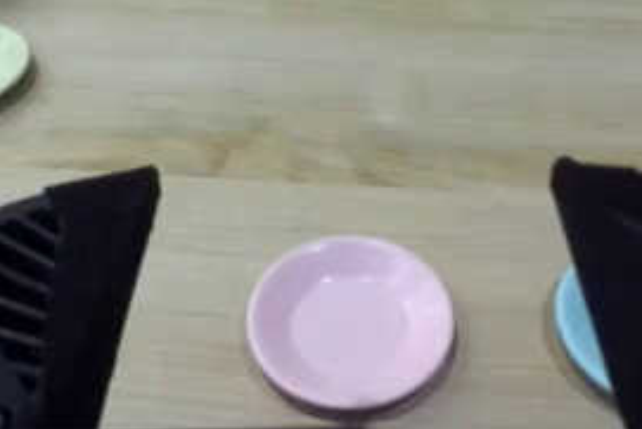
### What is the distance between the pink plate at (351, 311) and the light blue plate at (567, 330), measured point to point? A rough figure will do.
About 8 cm

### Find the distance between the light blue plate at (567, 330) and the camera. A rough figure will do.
About 33 cm

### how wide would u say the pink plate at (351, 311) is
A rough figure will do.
About 8 cm

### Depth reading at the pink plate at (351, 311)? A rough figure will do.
About 34 cm

